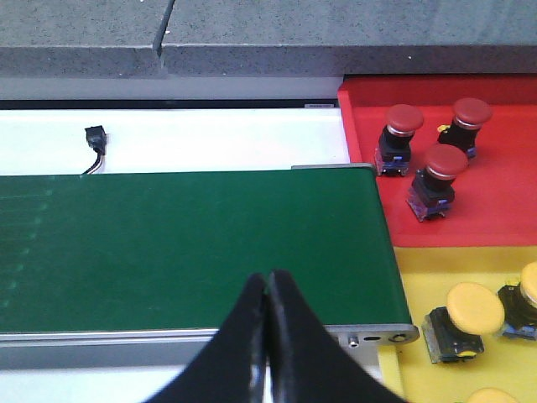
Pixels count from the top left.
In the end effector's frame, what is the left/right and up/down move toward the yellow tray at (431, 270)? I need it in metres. Right: 0.149 metres and down: 0.132 metres
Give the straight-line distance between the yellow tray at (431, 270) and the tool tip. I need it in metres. ~0.310 metres
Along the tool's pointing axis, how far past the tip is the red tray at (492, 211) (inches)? ~11.7 inches
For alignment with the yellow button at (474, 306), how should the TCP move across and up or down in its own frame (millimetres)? Right: 139 millimetres and down: 103 millimetres
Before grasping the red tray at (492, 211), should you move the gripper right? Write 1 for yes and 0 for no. 1
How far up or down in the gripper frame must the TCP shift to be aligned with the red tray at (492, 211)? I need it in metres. Down: 0.099 metres
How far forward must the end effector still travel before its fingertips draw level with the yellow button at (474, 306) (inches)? ~5.6 inches
